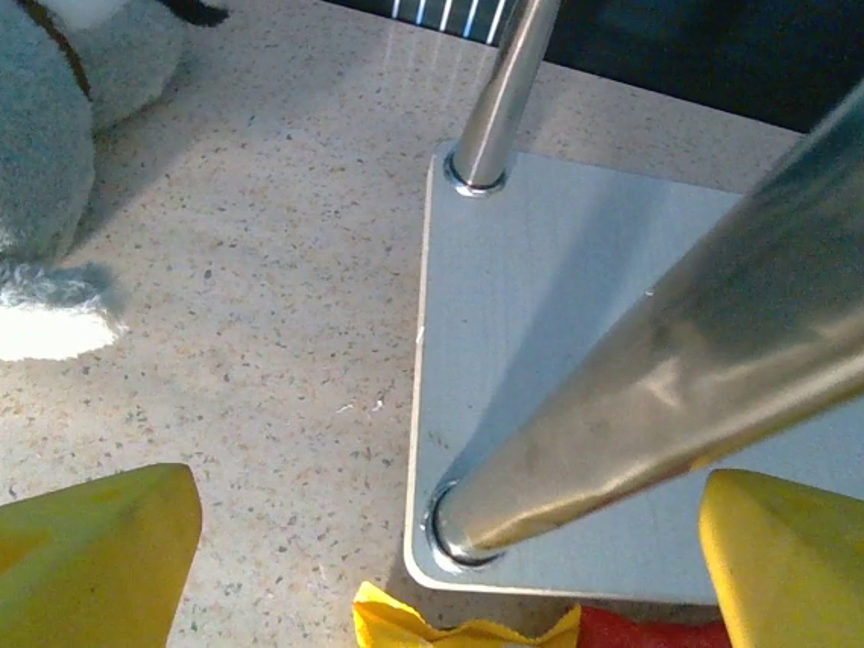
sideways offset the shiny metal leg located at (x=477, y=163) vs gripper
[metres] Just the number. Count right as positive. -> 0.013
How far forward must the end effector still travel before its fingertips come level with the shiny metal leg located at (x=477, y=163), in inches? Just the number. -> 7.8
